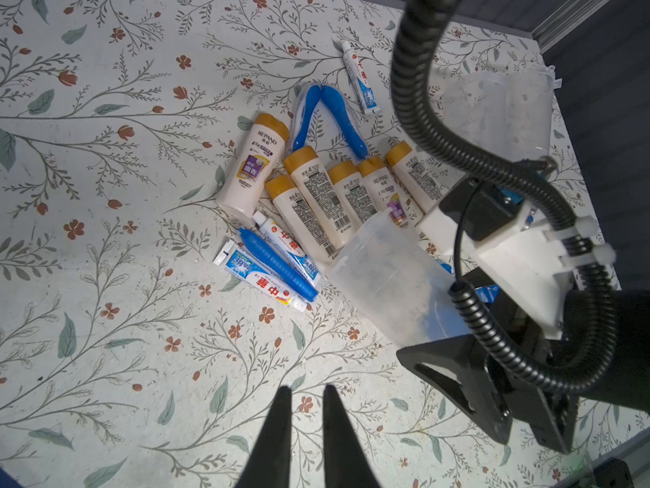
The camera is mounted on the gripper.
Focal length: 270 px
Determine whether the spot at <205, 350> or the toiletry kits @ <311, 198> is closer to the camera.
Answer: the spot at <205, 350>
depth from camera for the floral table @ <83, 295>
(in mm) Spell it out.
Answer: two hundred twenty-seven millimetres
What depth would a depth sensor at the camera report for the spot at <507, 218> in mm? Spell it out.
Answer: one hundred forty-seven millimetres
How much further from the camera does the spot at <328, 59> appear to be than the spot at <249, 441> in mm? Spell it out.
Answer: one hundred thirty-five millimetres
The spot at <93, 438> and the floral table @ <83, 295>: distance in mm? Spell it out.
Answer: one hundred twelve millimetres
